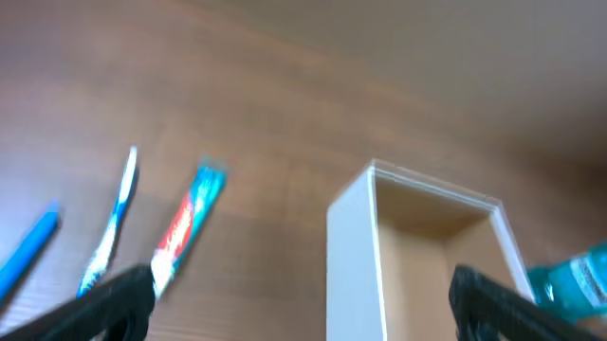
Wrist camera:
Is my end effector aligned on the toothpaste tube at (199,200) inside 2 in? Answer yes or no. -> no
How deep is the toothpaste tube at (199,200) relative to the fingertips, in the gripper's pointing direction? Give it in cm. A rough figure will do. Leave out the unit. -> 21
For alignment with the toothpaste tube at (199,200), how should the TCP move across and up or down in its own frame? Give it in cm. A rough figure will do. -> left: 11; down: 10
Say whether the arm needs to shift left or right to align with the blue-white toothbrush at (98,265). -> left
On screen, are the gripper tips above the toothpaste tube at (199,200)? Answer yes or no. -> no
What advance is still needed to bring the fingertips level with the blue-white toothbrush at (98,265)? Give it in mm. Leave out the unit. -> 127
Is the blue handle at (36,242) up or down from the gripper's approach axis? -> down
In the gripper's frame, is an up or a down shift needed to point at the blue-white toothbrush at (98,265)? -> down
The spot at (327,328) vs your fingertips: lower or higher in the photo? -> lower
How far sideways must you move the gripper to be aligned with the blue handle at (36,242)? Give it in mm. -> left: 219
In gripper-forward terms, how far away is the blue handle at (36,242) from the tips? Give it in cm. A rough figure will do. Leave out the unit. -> 13
